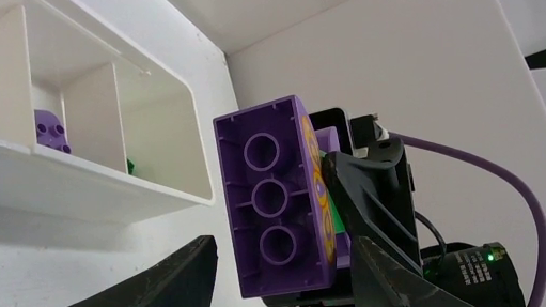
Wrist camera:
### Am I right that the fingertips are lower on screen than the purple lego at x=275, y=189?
yes

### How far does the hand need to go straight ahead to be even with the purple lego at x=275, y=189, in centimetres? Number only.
1.3

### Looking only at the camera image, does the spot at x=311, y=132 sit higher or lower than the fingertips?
higher

